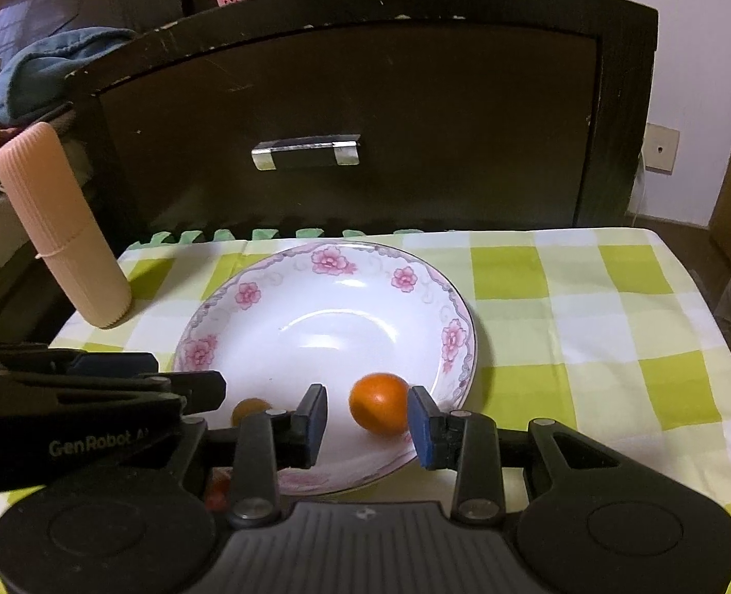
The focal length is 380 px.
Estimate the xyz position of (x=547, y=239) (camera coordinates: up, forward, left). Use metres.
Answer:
(0.048, 0.292, -0.151)

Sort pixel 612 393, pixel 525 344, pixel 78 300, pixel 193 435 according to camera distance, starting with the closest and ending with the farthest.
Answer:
1. pixel 193 435
2. pixel 612 393
3. pixel 525 344
4. pixel 78 300

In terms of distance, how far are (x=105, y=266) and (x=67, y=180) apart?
0.083 m

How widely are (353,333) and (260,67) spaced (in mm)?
217

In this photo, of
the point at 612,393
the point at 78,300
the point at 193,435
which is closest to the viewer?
the point at 193,435

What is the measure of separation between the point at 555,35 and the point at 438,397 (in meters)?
0.251

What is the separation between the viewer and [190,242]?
0.370 m

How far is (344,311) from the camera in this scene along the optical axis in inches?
10.44

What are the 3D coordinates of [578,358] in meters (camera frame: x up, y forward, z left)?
(-0.038, 0.217, -0.136)

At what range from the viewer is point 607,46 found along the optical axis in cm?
18.7

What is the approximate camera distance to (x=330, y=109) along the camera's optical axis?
27.4 cm

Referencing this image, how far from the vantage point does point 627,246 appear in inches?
10.64

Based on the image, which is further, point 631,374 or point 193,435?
point 631,374

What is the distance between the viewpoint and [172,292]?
31.8cm

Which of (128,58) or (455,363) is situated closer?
(455,363)

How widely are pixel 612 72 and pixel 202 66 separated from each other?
12.57 inches

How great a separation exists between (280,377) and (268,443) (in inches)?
6.30

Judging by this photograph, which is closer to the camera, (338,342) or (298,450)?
(298,450)

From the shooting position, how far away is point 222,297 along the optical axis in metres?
0.258

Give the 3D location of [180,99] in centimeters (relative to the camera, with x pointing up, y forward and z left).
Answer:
(17.7, 28.1, 16.4)

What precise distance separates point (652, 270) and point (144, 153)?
48.0 centimetres

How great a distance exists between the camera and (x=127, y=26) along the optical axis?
0.434 m

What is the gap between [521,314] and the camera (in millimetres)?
250
